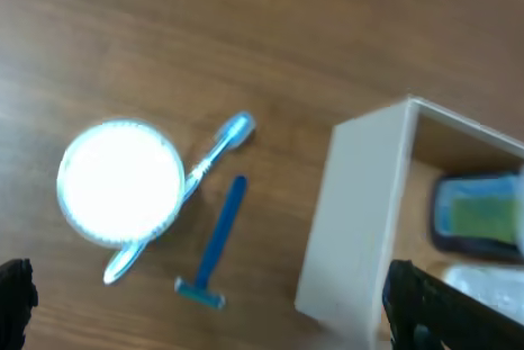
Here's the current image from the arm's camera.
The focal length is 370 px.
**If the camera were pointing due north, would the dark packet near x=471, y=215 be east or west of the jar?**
east

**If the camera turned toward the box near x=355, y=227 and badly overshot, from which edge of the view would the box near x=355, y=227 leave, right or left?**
left

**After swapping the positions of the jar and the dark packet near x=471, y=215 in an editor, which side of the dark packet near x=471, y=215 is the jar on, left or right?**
right

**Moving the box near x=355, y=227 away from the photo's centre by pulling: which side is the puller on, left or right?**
right

